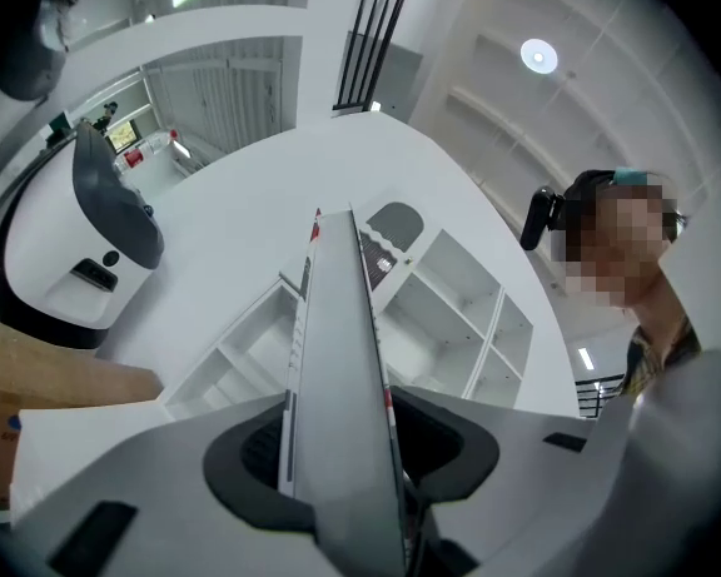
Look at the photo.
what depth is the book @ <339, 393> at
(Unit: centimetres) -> Approx. 8.2 centimetres
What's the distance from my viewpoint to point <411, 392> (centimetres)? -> Approx. 8.8 centimetres
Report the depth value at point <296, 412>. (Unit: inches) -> Approx. 2.9 inches
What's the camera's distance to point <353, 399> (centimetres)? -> Approx. 8.0 centimetres
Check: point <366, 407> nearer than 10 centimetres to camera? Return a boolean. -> True
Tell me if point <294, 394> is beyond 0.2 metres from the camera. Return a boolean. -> False
